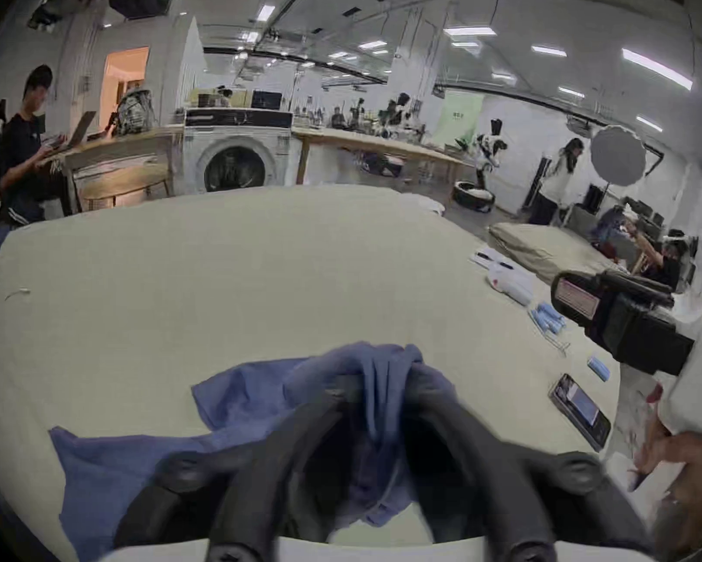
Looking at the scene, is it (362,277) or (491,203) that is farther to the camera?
(491,203)

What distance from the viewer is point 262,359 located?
0.304 metres

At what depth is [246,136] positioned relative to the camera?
1058mm

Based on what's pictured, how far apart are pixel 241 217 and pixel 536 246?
163.4 centimetres

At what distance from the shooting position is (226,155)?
109.1 cm

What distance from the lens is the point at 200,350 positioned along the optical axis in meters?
0.288

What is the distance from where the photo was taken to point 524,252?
1278mm

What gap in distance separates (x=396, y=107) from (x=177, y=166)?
379.7 cm

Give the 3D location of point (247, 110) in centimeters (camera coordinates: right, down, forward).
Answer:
(-54.3, -83.4, 98.5)

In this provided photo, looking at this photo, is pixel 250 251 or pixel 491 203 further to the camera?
pixel 491 203

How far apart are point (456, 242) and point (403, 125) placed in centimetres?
386.5

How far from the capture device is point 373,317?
15.94 inches

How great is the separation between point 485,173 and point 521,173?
4.255 ft

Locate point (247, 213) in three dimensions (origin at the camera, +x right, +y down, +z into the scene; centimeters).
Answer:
(-28.9, -18.2, 63.2)

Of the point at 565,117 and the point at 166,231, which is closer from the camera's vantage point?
the point at 166,231

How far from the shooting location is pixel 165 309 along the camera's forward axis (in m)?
0.321

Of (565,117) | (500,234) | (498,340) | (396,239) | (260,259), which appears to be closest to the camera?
(498,340)

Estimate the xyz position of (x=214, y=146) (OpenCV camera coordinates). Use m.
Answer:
(-0.710, -0.658, 1.010)

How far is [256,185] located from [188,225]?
87.5 cm

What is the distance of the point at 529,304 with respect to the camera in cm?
50.7

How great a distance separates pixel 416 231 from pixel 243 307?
0.556 meters

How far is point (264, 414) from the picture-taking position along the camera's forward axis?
243 mm

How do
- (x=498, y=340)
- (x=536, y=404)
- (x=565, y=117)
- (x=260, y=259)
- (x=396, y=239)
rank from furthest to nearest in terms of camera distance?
1. (x=565, y=117)
2. (x=396, y=239)
3. (x=260, y=259)
4. (x=498, y=340)
5. (x=536, y=404)
